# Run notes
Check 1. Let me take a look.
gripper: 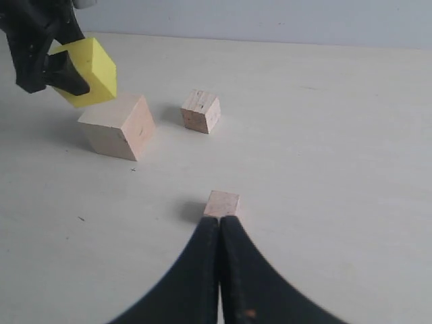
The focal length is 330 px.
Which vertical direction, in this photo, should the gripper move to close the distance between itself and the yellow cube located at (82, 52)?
up

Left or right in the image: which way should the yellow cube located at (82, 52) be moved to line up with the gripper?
right

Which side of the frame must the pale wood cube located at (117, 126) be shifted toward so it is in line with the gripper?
right

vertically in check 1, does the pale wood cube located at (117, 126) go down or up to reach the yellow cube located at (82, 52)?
up

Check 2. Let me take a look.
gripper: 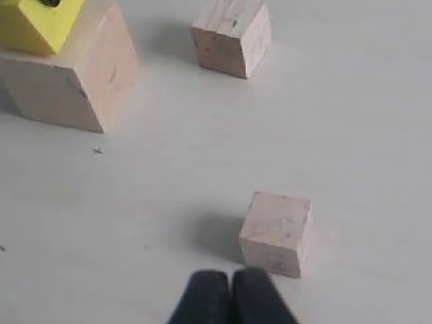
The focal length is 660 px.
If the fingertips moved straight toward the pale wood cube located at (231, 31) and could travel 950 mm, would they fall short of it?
no

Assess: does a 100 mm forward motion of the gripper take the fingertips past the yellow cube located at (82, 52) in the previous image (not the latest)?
no

